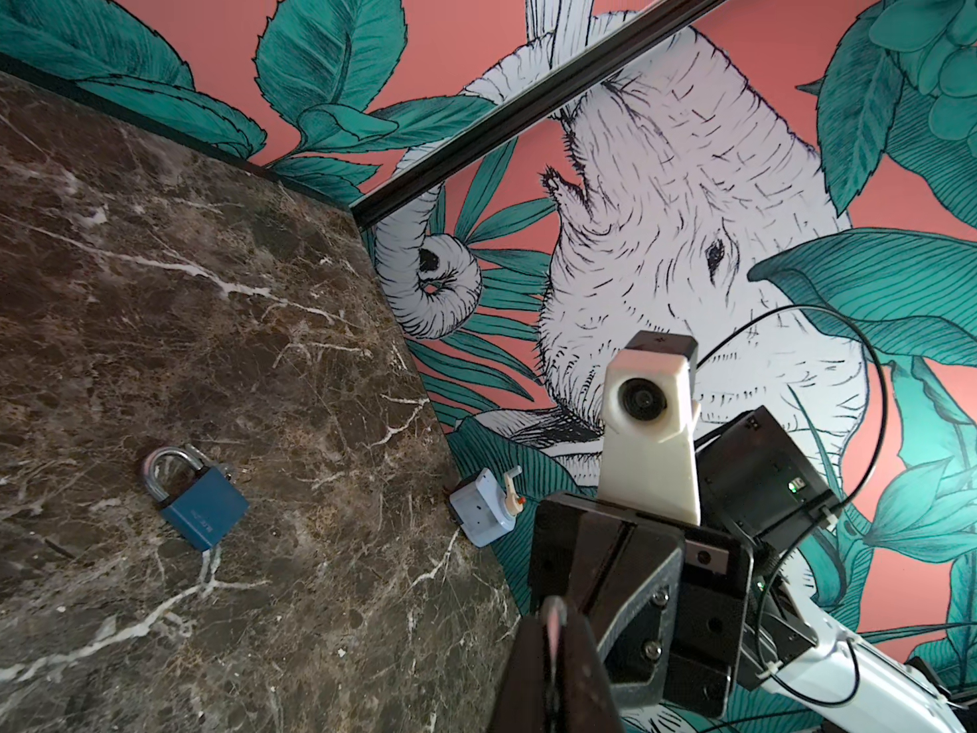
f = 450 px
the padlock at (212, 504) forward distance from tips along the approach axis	0.192 m
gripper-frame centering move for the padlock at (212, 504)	left: 0.239 m and down: 0.128 m
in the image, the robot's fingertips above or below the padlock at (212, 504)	below
